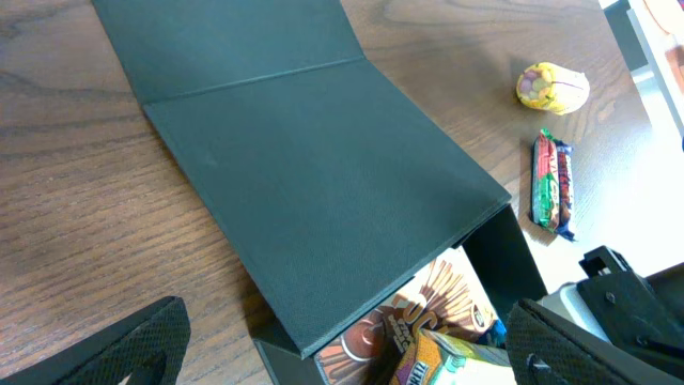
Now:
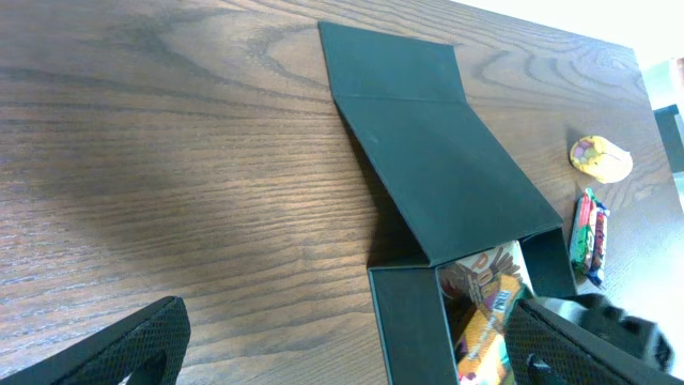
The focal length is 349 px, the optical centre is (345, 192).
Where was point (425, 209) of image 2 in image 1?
[292, 259]
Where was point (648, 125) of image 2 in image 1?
[600, 30]
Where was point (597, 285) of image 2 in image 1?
[570, 239]
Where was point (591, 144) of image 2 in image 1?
[539, 74]
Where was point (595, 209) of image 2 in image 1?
[555, 149]
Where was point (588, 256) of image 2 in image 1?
[554, 211]
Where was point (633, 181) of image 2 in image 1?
[593, 100]
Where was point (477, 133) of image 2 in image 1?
[381, 102]
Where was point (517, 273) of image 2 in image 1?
[454, 302]
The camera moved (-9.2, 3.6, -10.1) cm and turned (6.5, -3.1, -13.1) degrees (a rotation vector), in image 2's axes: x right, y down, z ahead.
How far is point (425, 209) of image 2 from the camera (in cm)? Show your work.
In image 1: (292, 259)
Lens distortion: small
Corrected for the turn = (292, 259) rotated by (-6.5, 3.1, 13.1) degrees = (291, 288)
Shift in x = 291 - 425 = -134 px
Pixels from centre = 291 - 345 = -54 px
Depth = (focal length · move right - pixels from centre · move ahead) / shift = (349 · (-9.2) - (-54) · (-10.1)) / (-134) = (-3210.8 - 545.4) / (-134) = -3756.2 / (-134) = 28.0 cm
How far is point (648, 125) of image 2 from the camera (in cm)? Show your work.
In image 1: (600, 30)
Lens distortion: small
Corrected for the turn = (600, 30) rotated by (-6.5, 3.1, 13.1) degrees = (646, 133)
Shift in y = 133 - 125 = 8 px, too small to triangulate
Depth by eye ≈ 80.0 cm
